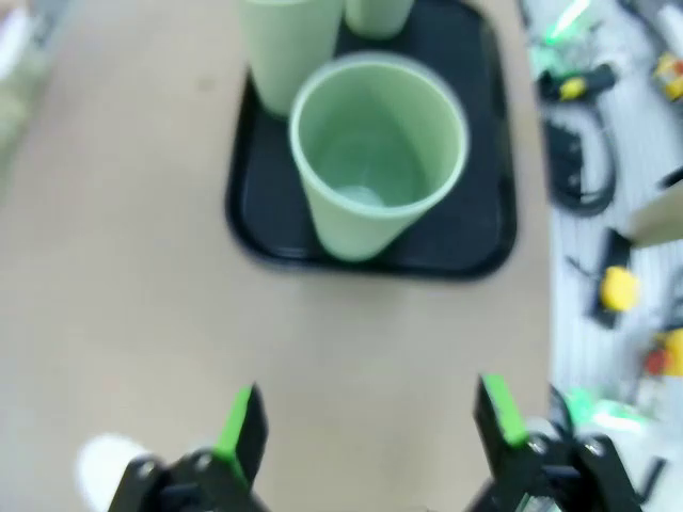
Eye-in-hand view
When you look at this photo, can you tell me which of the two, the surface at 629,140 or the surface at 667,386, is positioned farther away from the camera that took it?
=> the surface at 629,140
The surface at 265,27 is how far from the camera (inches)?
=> 8.5 inches
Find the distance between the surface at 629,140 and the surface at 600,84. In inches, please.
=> 4.7 inches
